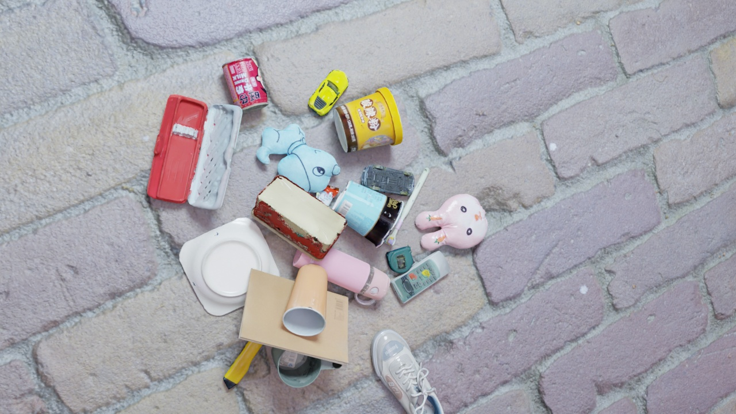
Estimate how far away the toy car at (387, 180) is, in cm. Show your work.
Edge pixels: (361, 175), (413, 186)
Physical size ≈ 11.3 cm
Apparent size = √((413 - 361)² + (186 - 175)²) = 53 px
Focal length ≈ 530 px
Distance = focal length · physical size / apparent size = 530 · 11.3 / 53 = 113.0 cm
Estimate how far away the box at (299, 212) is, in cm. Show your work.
Edge pixels: (260, 192), (335, 242)
Physical size ≈ 17.3 cm
Apparent size = √((335 - 260)² + (242 - 192)²) = 90 px
Distance = focal length · physical size / apparent size = 530 · 17.3 / 90 = 101.9 cm
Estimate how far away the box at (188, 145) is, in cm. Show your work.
Edge pixels: (200, 100), (178, 203)
Physical size ≈ 19.6 cm
Apparent size = √((200 - 178)² + (203 - 100)²) = 105 px
Distance = focal length · physical size / apparent size = 530 · 19.6 / 105 = 98.9 cm
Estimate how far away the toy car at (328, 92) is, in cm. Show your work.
Edge pixels: (344, 72), (314, 111)
Physical size ≈ 10.1 cm
Apparent size = √((344 - 314)² + (111 - 72)²) = 49 px
Distance = focal length · physical size / apparent size = 530 · 10.1 / 49 = 109.2 cm
